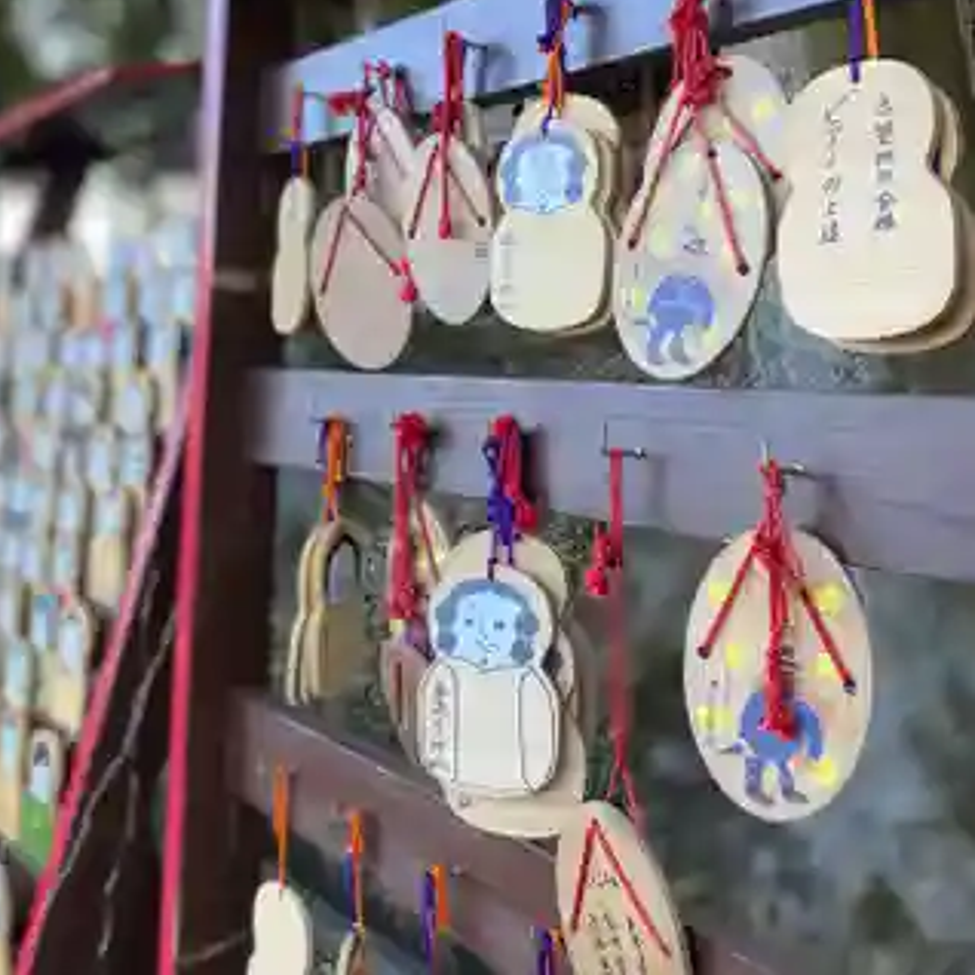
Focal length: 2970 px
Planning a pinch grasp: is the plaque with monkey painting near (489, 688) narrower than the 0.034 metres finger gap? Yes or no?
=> No.
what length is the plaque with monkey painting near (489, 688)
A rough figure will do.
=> 0.1 metres.
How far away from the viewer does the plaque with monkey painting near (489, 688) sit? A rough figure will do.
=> 1.4 metres.
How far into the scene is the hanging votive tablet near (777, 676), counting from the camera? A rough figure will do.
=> 1.2 metres.
